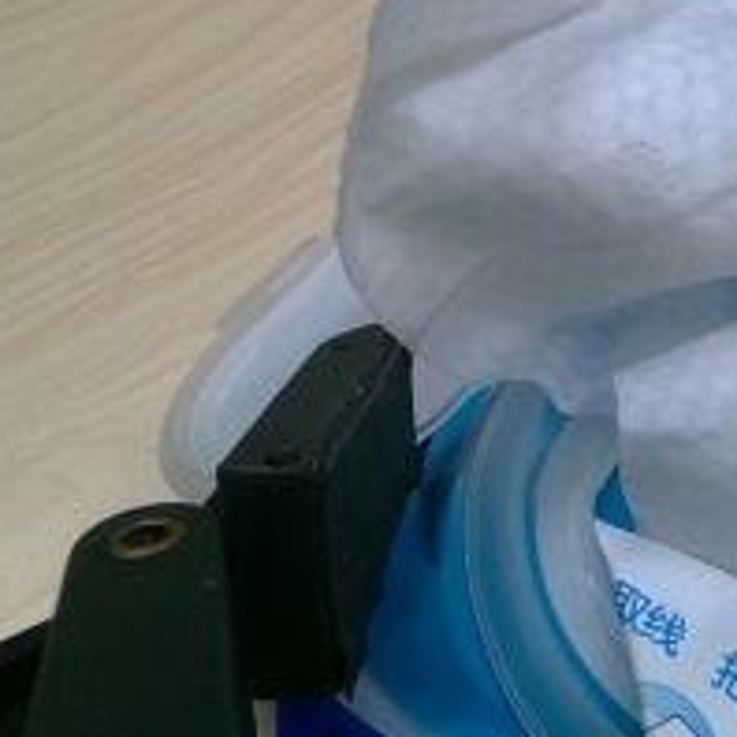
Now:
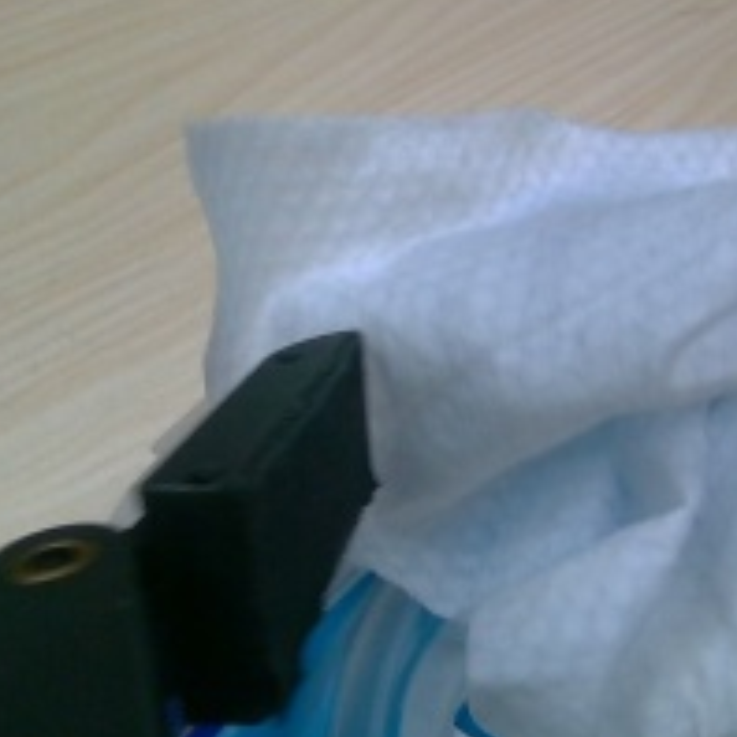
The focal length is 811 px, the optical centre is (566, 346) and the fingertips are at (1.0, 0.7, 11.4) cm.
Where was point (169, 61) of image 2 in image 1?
[192, 0]
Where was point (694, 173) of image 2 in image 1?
out of view
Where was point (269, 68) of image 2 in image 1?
[293, 5]
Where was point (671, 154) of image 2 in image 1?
out of view
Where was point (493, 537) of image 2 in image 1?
[612, 340]
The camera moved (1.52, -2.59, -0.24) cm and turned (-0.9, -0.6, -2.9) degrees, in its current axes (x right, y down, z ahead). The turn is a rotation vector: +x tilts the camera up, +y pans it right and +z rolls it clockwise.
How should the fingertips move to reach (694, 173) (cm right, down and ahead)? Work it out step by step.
Same point in image 1: out of view, so can't triangulate
Estimated depth ≈ 10.8 cm
Right of the camera = (x − centre x) × depth / focal length = (694 − 566) × 10.8 / 811 = 1.7 cm
Down from the camera = (y − centre y) × depth / focal length = (173 − 346) × 10.8 / 811 = -2.3 cm
Offset = (right, down, depth) − fingertips = (1.7, -2.3, 10.8) − (1.0, 0.7, 11.4) = (0.7, -3.0, -0.6) cm
Between the fingers? no
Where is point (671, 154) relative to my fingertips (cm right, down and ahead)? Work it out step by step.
Same point in image 1: out of view, so can't triangulate
Estimated depth ≈ 11.0 cm
Right of the camera = (x − centre x) × depth / focal length = (671 − 566) × 11.0 / 811 = 1.4 cm
Down from the camera = (y − centre y) × depth / focal length = (154 − 346) × 11.0 / 811 = -2.6 cm
Offset = (right, down, depth) − fingertips = (1.4, -2.6, 11.0) − (1.0, 0.7, 11.4) = (0.4, -3.3, -0.4) cm
Between the fingers? no
